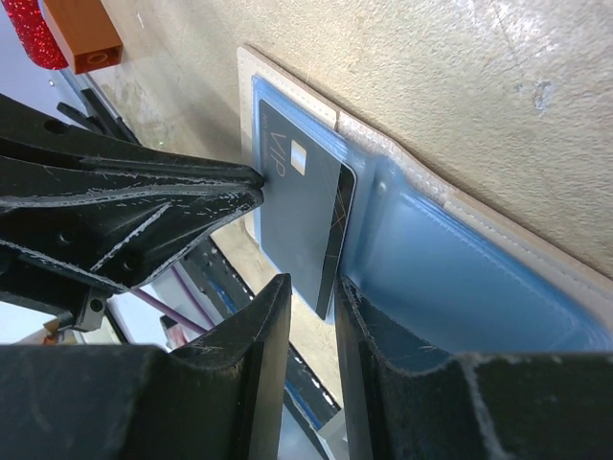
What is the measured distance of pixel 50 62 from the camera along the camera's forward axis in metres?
0.34

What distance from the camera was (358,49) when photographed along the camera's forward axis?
102mm

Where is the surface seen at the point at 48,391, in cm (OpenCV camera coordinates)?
(-2.3, 1.3, 3.2)

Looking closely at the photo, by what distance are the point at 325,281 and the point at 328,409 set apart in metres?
0.16

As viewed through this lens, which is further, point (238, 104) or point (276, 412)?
point (238, 104)

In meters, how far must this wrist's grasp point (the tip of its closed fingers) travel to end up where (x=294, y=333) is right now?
0.12

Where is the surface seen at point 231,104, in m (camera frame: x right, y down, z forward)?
(-0.038, -0.060, 0.173)

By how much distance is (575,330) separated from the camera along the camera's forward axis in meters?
0.09

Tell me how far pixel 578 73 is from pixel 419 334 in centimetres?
9.3

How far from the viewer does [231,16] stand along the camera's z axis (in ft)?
0.46

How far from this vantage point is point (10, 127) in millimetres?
134

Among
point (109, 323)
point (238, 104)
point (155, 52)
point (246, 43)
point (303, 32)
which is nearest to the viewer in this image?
point (303, 32)

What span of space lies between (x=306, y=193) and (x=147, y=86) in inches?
6.82

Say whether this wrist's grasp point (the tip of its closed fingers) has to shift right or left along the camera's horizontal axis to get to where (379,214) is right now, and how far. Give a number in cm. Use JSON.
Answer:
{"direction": "right", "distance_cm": 2.2}

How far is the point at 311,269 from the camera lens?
16.6cm

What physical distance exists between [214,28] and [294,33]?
5.3 cm

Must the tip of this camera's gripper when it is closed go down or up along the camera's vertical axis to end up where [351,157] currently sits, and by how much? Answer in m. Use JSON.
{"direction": "up", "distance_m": 0.042}

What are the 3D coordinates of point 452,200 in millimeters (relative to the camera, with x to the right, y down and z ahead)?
(36, -9, 98)

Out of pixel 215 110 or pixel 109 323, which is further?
pixel 109 323

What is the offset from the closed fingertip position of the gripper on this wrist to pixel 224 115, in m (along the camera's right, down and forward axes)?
(-0.042, -0.077, 0.034)

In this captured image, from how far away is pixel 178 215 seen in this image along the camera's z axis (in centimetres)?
16.0

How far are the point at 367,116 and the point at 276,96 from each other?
0.133 feet

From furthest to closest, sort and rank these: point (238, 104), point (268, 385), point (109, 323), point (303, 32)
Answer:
point (109, 323), point (238, 104), point (303, 32), point (268, 385)

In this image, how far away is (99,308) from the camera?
17.7 cm

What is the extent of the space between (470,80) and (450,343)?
8.1cm

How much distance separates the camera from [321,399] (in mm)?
277
